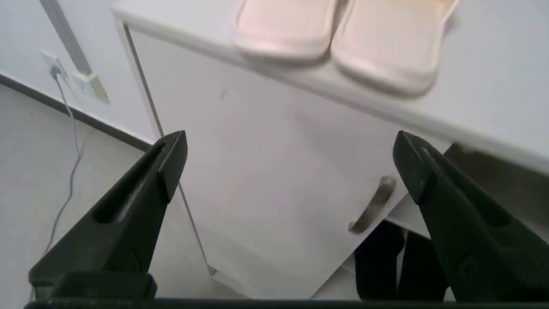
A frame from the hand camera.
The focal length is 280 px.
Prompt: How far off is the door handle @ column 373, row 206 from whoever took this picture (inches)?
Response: 11.2 inches.

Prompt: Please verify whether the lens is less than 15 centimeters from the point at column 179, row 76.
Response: No.

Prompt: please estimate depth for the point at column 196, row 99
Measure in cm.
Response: 29.0 centimeters.

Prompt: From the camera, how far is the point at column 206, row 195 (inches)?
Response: 17.7 inches.

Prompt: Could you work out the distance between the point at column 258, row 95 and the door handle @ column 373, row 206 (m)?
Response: 0.158 meters.

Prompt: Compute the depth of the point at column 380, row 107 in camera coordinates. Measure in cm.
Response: 21.7 centimeters.

